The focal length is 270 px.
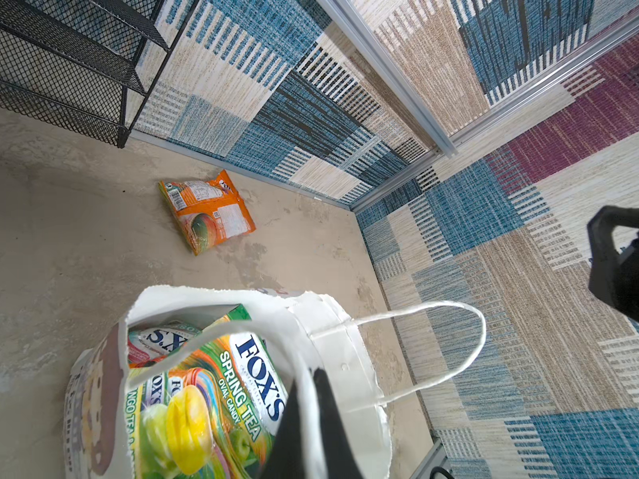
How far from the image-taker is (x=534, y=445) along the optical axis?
67.6 centimetres

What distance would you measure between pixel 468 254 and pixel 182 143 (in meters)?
0.805

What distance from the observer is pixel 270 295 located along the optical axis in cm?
24.1

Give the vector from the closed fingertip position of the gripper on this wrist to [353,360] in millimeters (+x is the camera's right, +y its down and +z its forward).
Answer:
(35, 58, 160)

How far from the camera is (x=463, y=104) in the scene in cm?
71.9

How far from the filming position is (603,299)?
0.195 metres

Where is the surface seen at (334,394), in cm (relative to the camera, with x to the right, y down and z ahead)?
(0.4, 4.3, 8.0)

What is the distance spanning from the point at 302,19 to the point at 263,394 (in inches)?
20.04

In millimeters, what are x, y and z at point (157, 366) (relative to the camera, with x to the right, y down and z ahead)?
(-122, 89, 199)

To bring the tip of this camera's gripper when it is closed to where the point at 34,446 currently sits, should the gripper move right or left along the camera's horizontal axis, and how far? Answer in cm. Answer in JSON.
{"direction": "left", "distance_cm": 27.7}

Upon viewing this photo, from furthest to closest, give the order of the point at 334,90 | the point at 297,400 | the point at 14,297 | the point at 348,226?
the point at 348,226 > the point at 334,90 > the point at 14,297 > the point at 297,400

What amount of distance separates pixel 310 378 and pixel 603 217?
19.6 centimetres

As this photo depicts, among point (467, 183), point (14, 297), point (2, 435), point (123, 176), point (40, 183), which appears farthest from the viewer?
point (467, 183)

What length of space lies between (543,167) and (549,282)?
274 mm

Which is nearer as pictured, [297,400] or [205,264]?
[297,400]

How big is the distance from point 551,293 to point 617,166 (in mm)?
300

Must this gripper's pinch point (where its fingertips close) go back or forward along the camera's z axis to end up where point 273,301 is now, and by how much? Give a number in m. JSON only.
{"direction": "forward", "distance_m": 0.147}

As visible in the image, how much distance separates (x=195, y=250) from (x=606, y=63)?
0.997 meters

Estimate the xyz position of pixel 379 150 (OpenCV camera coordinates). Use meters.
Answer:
(0.178, -0.253, 0.808)

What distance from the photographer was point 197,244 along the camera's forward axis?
1.503 ft

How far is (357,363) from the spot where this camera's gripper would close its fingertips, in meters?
0.174

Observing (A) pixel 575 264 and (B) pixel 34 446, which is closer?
(B) pixel 34 446

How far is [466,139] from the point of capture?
820 millimetres

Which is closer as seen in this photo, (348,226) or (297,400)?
(297,400)

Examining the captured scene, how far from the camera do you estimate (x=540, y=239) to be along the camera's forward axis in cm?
69.6

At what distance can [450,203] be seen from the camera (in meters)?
0.847

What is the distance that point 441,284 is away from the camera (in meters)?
0.846
